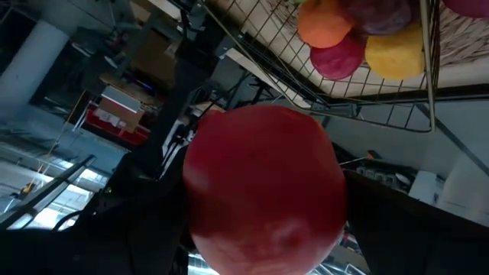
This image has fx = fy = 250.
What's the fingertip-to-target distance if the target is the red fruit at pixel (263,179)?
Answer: 1.1 inches
